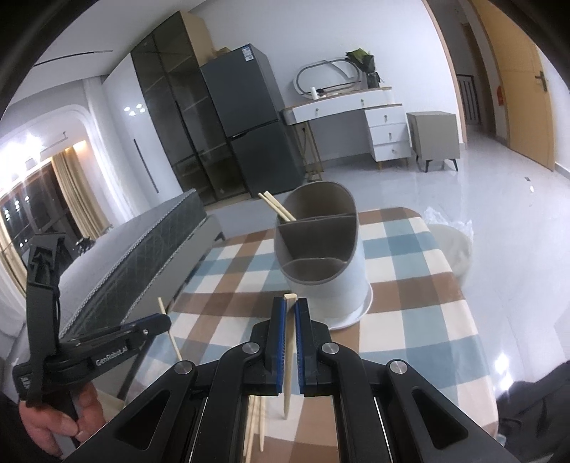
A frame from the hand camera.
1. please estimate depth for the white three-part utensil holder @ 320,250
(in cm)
28.3 centimetres.
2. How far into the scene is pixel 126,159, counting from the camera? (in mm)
2016 millimetres.
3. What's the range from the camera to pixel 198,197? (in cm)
119.8 centimetres.
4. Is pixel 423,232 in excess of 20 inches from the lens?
No.
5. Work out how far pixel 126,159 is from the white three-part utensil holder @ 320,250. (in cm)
292.9 centimetres.
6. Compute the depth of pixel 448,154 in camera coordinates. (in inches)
50.1 inches.
